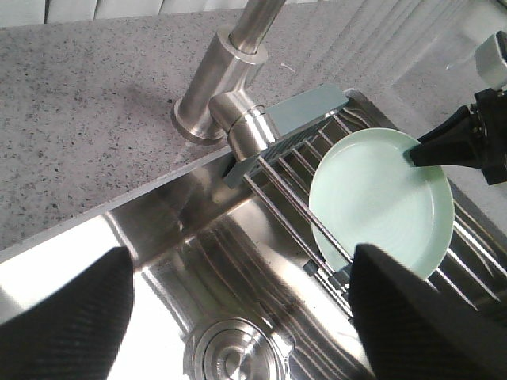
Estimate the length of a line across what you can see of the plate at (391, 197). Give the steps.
Physical size ~ 17.2 cm
Edges: (315, 173), (453, 218)
Apparent size = sqrt((453 - 315)**2 + (218 - 173)**2) = 145 px
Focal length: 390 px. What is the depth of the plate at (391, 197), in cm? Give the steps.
Depth = focal length * physical size / apparent size = 390 * 17.2 / 145 = 46.3 cm
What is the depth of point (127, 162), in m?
0.30
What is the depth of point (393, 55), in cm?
71.1
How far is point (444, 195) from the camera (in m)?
0.49
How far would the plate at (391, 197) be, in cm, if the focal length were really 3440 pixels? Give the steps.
Depth = focal length * physical size / apparent size = 3440 * 17.2 / 145 = 408.1 cm
